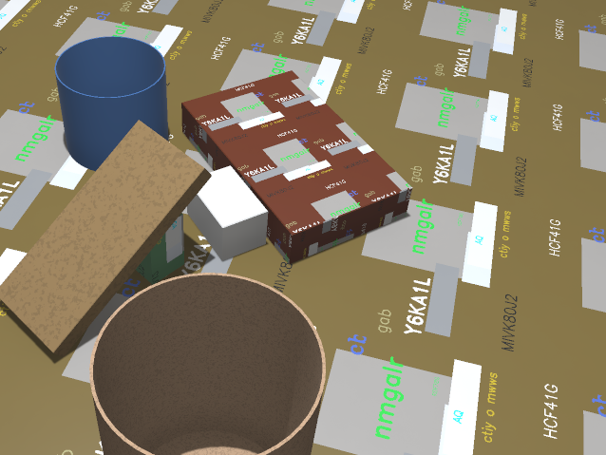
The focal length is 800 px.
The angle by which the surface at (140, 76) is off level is 90°.
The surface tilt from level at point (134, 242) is 32°.
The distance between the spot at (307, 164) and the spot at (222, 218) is 11 cm.
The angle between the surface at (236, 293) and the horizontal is 90°.
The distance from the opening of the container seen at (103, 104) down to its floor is 8 cm.
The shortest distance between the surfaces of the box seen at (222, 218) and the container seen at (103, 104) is 8 cm.
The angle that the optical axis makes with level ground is 45°.
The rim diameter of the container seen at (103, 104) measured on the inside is 10 cm.
